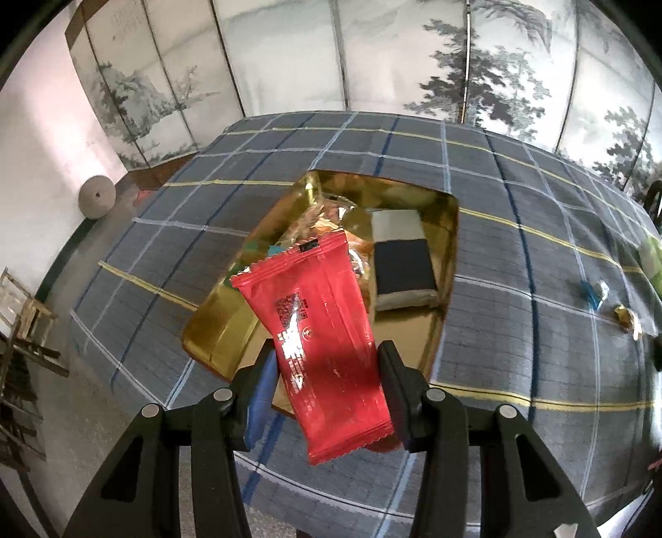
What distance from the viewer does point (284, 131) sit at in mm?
489

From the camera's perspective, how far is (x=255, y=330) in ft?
0.735

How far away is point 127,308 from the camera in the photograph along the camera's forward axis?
259 mm

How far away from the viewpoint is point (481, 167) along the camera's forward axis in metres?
0.340

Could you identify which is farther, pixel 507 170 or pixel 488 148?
pixel 488 148

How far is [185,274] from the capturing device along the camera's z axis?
0.278 metres

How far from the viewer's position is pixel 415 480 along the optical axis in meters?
0.136

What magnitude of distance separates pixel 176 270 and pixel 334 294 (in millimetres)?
261

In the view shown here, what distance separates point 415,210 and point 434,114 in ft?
2.793

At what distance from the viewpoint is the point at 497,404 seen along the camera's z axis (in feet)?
0.509

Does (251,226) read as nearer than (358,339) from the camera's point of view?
No

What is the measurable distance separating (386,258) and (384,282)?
0.026m

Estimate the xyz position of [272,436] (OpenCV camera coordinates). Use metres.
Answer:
(-0.045, 0.122, 0.169)

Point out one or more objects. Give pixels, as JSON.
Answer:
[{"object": "gold box", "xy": [449, 248]}]

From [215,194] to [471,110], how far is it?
3.157ft

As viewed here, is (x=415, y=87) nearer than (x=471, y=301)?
No

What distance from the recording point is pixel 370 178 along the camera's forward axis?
10.08 inches

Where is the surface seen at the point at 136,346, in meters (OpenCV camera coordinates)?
(-0.223, 0.075, 0.225)
